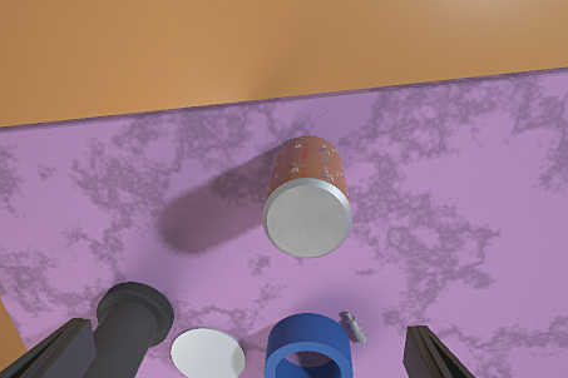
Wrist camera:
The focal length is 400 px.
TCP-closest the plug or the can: can
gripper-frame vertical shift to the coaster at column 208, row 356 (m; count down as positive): +0.271
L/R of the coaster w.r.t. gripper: left
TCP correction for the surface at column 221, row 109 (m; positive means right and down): -0.053, -0.040
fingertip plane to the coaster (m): 0.336
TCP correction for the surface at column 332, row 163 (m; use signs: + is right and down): +0.047, -0.003
